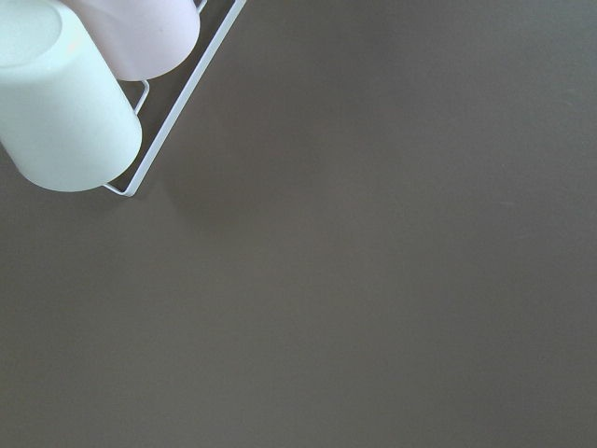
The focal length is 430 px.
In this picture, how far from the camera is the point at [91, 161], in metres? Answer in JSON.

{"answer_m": 0.227}

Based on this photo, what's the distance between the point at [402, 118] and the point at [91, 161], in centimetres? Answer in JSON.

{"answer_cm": 22.5}

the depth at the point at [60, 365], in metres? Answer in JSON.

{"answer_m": 0.342}

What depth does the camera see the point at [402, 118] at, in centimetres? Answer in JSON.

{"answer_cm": 33.8}

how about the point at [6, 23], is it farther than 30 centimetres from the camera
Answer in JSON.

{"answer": false}

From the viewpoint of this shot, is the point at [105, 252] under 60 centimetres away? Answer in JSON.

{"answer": true}

